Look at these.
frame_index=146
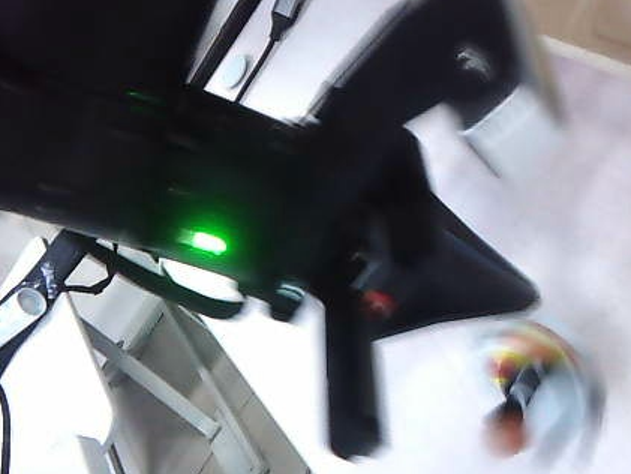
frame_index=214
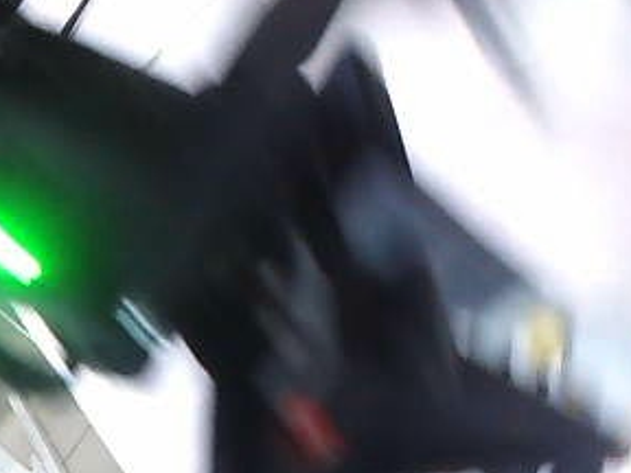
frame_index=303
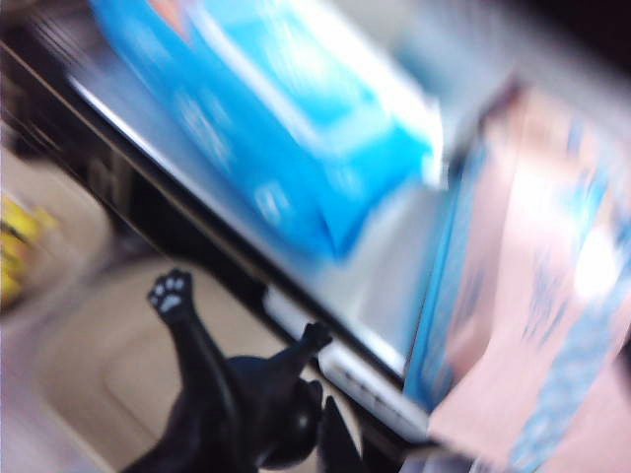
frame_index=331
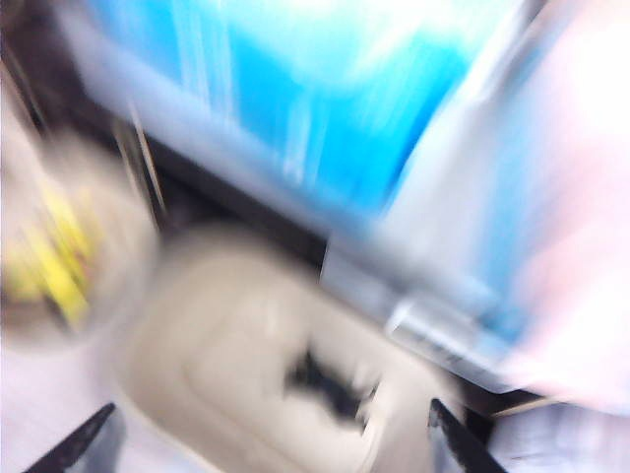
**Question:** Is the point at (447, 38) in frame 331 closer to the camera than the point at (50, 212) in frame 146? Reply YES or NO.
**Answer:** NO

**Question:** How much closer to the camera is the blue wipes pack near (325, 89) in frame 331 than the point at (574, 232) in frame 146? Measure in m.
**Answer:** 0.124

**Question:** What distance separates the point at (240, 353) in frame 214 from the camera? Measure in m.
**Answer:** 0.168

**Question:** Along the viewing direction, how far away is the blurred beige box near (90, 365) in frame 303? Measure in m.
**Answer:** 0.281

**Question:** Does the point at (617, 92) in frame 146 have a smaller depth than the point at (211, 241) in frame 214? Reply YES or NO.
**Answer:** NO

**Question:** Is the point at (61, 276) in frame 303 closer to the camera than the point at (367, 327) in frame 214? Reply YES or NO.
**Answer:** NO

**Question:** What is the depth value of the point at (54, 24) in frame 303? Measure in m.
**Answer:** 0.266

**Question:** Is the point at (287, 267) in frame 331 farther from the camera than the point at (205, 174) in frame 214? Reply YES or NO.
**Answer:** YES

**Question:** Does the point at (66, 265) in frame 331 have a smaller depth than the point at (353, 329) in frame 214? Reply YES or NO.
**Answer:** NO

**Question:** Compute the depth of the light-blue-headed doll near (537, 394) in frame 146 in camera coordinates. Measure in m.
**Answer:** 0.290

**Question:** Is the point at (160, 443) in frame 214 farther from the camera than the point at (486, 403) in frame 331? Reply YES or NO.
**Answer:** YES

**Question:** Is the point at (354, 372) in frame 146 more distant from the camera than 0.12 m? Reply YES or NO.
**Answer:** YES

